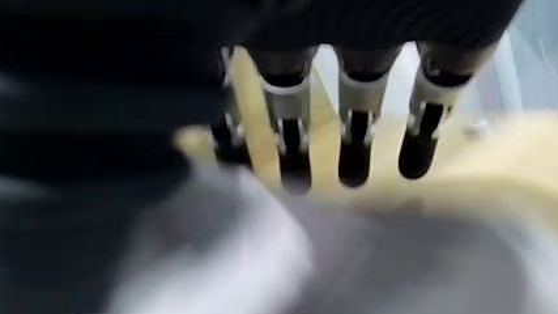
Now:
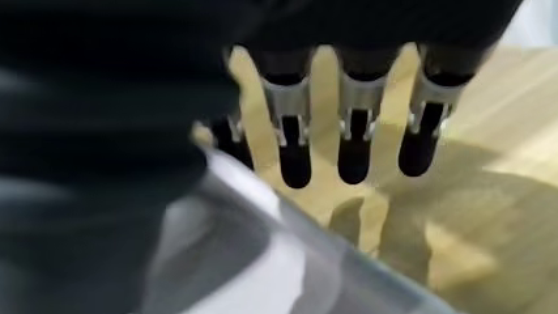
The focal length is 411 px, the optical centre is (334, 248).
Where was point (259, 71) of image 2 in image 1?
on the gripper
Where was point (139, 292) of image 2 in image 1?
on the gripper
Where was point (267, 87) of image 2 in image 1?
on the gripper
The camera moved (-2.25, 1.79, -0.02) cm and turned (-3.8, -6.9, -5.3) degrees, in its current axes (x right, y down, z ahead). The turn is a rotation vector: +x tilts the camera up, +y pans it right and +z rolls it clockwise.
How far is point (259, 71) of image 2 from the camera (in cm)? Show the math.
Same point in image 1: it moves with the camera, so can't triangulate
Depth ≈ 11.2 cm
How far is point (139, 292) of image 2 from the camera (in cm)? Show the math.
Same point in image 1: it moves with the camera, so can't triangulate
Depth ≈ 6.5 cm
